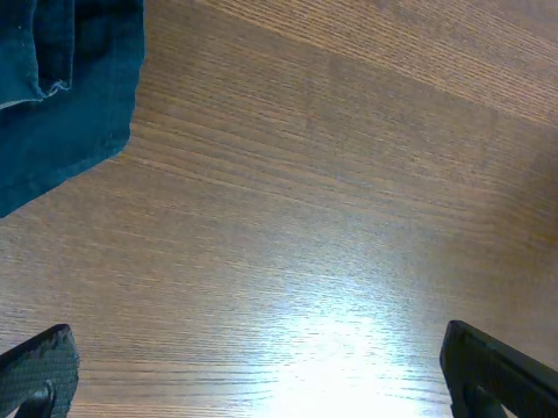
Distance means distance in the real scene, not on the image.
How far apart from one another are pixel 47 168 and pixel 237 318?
171 millimetres

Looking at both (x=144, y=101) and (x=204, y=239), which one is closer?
(x=144, y=101)

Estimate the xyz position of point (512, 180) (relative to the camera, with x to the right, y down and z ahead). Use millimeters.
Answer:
(197, -24, 327)

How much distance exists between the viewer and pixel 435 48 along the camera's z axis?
0.275m

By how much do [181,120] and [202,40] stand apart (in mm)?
50

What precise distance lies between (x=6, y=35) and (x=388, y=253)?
27.7cm

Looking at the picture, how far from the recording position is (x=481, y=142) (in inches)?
12.11

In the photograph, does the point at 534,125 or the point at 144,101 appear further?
the point at 534,125

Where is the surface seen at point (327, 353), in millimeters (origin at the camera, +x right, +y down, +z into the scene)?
(40, 121, 316)

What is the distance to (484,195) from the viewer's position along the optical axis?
1.057 ft

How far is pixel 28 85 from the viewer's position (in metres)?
0.119

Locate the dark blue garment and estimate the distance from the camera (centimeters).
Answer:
(7, 94), 11.9 centimeters

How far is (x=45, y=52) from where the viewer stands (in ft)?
0.487

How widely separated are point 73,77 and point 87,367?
0.203m

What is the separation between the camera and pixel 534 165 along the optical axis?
330mm

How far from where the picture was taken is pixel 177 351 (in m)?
0.275

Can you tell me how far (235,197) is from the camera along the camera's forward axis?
0.849ft

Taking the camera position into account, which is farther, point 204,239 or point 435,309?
point 435,309
